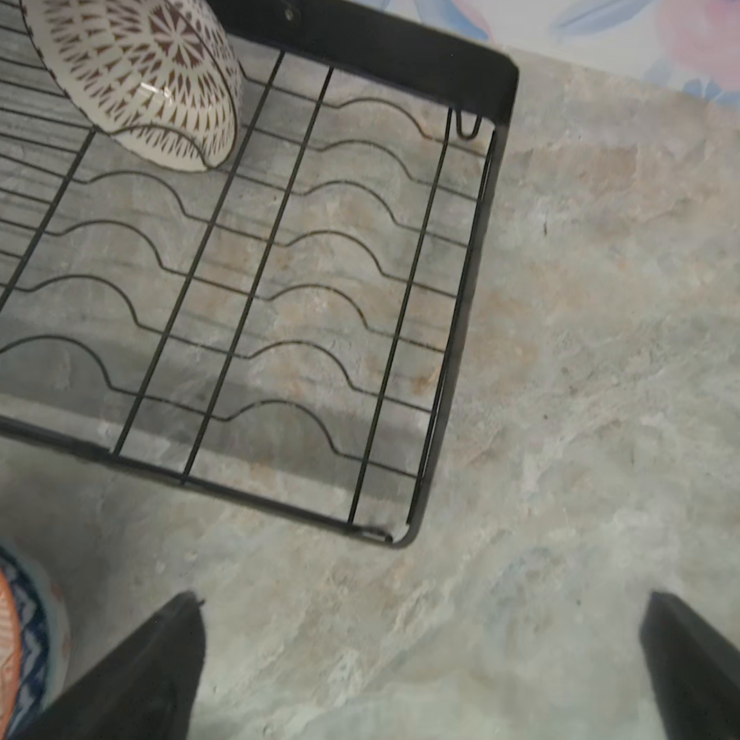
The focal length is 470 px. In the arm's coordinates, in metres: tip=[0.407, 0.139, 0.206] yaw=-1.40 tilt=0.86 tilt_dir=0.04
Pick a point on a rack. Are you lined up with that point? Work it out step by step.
Rack: pixel (208, 331)
Where the gripper would land if lowered straight down: (381, 578)
Error right in the picture: about -0.115 m
Error up in the picture: about 0.132 m
Picture right, in the arm's axes = (cos(yaw), sin(yaw)) = (cos(-1.40), sin(-1.40)) = (0.170, -0.985)
Picture up, in the arm's axes = (-sin(yaw), cos(yaw)) = (0.985, 0.170)
Move = error right * picture right + error up * picture up = -0.115 * (0.170, -0.985) + 0.132 * (0.985, 0.170) = (0.110, 0.136) m
Goal = tip + move = (0.407, 0.139) + (0.110, 0.136) = (0.517, 0.275) m
Distance to move = sqrt(0.110^2 + 0.136^2) = 0.175 m
Lined up (within 0.02 m)? 0.175 >= 0.02, so no
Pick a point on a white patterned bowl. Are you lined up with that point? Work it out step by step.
White patterned bowl: pixel (125, 31)
Where the gripper would land if lowered straight down: (381, 578)
Error right in the picture: about -0.168 m
Error up in the picture: about 0.275 m
Picture right, in the arm's axes = (cos(yaw), sin(yaw)) = (cos(-1.40), sin(-1.40)) = (0.170, -0.985)
Picture up, in the arm's axes = (-sin(yaw), cos(yaw)) = (0.985, 0.170)
Move = error right * picture right + error up * picture up = -0.168 * (0.170, -0.985) + 0.275 * (0.985, 0.170) = (0.242, 0.212) m
Goal = tip + move = (0.407, 0.139) + (0.242, 0.212) = (0.649, 0.351) m
Distance to move = sqrt(0.242^2 + 0.212^2) = 0.322 m
Lined up (within 0.02 m)? 0.322 >= 0.02, so no
